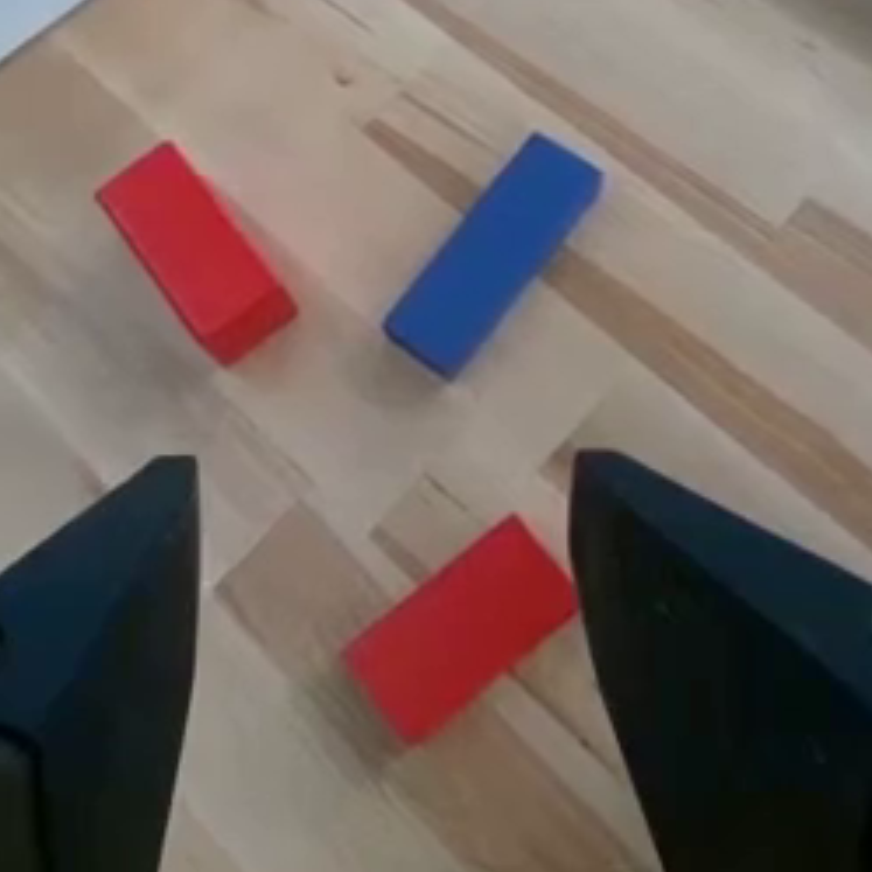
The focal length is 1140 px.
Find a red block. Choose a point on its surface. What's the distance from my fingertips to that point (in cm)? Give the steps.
Where the fingertips would meet: pixel (403, 499), depth ≈ 10.9 cm
Red block: pixel (225, 295), depth ≈ 32.5 cm
Ahead = object depth - fingertip depth = 32.5 - 10.9 = 21.6 cm
Right of the fingertips ≈ -3.0 cm
Down from the fingertips ≈ -2.1 cm
Distance = √(ahead² + right² + down²) = √(21.6² + (-3.0)² + (-2.1)²) = 21.9 cm
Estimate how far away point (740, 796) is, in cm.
7.4
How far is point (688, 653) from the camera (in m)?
0.080
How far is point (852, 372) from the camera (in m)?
0.317
